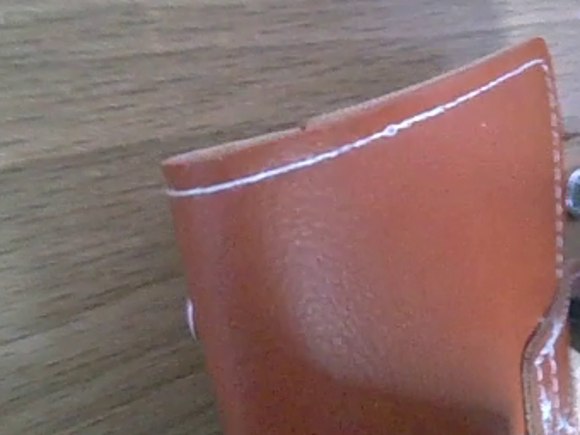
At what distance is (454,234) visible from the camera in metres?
0.082

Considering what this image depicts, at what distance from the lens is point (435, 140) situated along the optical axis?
79 millimetres

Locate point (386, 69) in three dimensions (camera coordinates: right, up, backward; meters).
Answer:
(0.014, 0.022, -0.099)

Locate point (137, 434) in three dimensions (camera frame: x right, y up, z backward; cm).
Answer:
(-1.9, -2.7, -8.7)

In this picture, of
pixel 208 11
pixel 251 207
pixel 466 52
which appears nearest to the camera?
pixel 251 207

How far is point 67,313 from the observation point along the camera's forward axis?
8.1 centimetres

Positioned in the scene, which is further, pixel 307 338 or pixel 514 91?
pixel 514 91

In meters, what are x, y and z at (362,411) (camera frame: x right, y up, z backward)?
(0.008, -0.021, -0.072)

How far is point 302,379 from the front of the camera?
0.068 meters

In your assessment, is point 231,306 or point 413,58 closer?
point 231,306

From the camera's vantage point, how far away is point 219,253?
64 mm

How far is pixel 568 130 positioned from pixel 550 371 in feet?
0.161

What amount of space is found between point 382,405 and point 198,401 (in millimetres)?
28

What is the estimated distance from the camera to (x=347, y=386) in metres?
0.071

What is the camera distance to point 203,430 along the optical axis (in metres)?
0.092

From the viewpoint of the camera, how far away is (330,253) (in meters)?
0.069

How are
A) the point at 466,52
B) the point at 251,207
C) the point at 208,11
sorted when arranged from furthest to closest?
the point at 466,52 → the point at 208,11 → the point at 251,207

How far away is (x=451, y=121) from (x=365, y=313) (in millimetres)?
27

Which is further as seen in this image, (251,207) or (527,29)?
(527,29)

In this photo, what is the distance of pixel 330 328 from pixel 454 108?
1.27 inches

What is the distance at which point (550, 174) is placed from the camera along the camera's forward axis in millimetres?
97

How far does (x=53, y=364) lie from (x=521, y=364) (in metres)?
0.062
